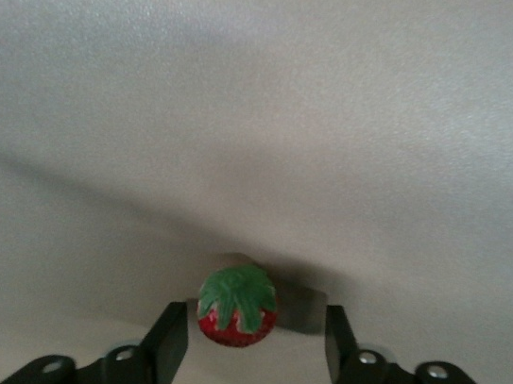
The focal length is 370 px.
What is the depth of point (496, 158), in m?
0.138
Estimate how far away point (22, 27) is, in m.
0.128
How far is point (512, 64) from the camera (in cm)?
12.9
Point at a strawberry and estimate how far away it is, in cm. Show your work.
Pixel: (236, 310)
Opposite edges: (237, 266), (237, 346)
Apparent size = 346 - 266 = 80 px
Physical size ≈ 2.9 cm
Depth = focal length × physical size / apparent size = 370 × 2.9 / 80 = 13.4 cm
